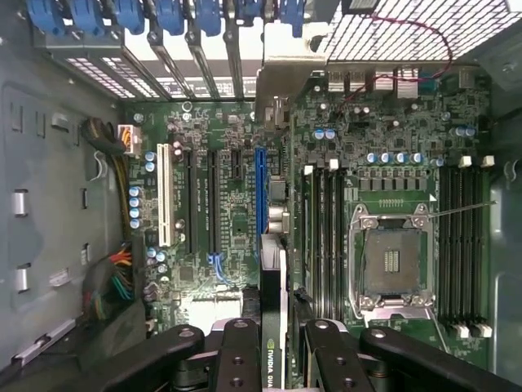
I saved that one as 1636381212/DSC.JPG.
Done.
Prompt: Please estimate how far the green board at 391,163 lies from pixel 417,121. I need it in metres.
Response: 0.044 metres

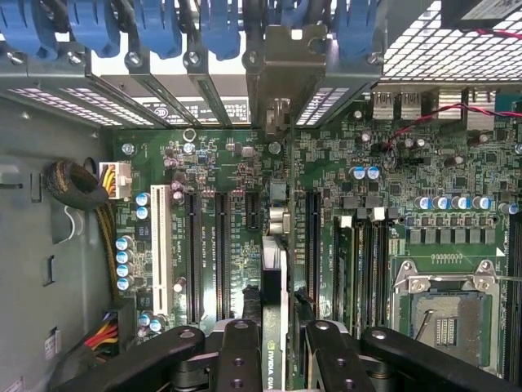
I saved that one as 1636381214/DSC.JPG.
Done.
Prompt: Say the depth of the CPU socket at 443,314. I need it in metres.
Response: 0.223 metres

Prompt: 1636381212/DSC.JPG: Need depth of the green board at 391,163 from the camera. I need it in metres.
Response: 0.283 metres

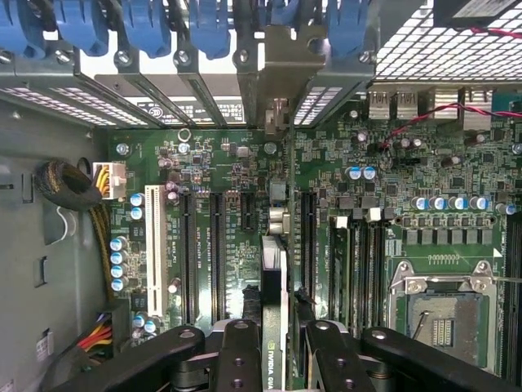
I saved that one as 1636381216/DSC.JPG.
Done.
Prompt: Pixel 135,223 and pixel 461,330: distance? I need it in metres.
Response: 0.237 metres

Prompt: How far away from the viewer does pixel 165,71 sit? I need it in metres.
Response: 0.112 metres

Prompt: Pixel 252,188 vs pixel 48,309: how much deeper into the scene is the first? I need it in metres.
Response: 0.051 metres

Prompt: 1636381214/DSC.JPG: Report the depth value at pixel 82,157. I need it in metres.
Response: 0.191 metres

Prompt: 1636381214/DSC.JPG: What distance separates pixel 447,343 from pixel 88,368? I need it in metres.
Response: 0.232 metres

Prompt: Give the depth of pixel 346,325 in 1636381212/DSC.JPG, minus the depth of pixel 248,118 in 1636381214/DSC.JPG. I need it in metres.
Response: 0.090 metres

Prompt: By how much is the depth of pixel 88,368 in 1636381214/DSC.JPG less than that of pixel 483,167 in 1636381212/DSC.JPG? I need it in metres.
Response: 0.100 metres

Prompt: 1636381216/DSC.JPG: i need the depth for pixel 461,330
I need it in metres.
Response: 0.222 metres

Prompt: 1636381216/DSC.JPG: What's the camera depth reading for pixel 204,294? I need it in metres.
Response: 0.220 metres

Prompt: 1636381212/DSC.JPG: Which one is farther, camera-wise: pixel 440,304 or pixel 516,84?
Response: pixel 440,304

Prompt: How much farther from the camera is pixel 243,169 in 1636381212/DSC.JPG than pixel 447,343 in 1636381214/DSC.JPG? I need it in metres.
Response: 0.055 metres

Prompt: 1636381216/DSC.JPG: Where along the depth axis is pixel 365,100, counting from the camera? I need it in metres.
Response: 0.201 metres

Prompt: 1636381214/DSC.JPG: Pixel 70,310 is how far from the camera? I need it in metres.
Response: 0.180 metres

